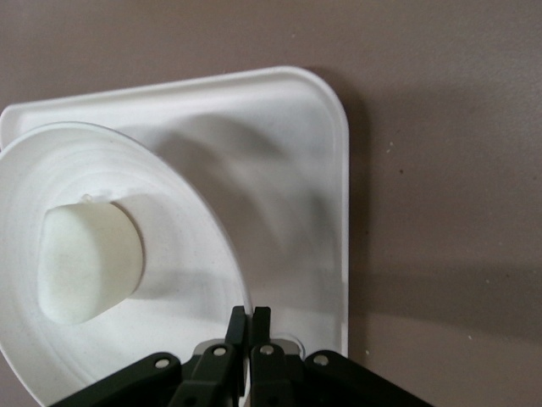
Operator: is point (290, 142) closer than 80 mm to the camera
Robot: No
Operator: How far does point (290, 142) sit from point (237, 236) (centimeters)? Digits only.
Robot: 7.0
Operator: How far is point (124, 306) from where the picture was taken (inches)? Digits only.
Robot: 8.7
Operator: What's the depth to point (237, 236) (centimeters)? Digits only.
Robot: 20.9
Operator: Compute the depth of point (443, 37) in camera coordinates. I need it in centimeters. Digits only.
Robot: 13.9
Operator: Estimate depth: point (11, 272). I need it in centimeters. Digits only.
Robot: 22.4
